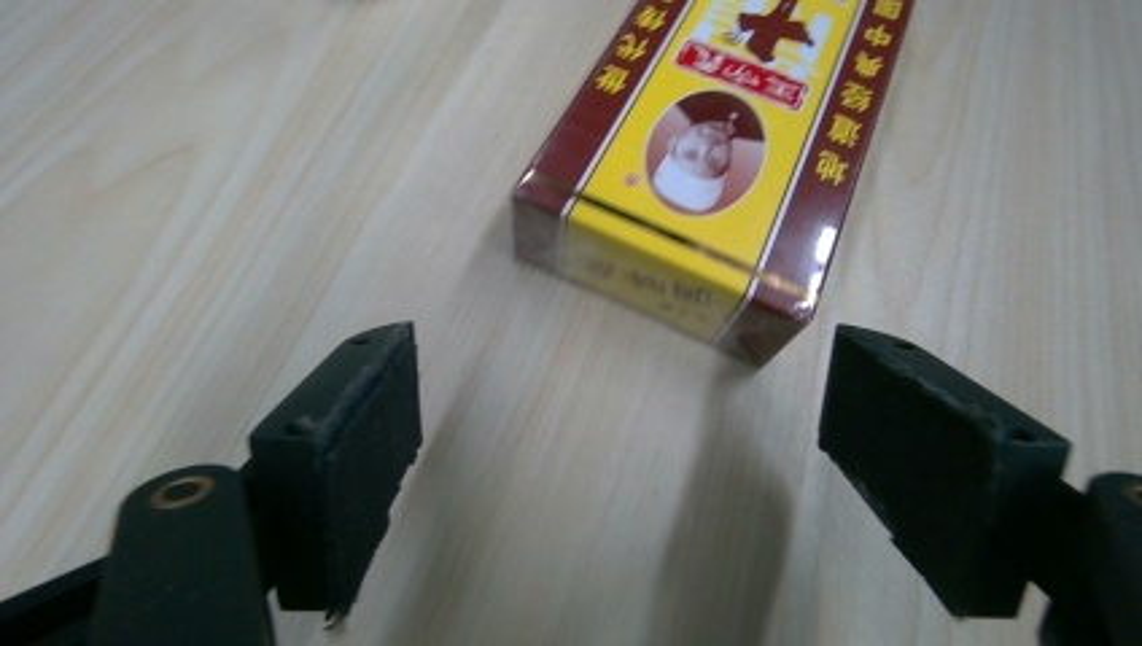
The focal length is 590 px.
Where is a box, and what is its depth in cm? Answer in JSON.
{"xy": [688, 181], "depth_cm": 11.2}
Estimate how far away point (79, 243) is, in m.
0.12
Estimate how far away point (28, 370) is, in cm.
11.3
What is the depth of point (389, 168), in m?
0.14
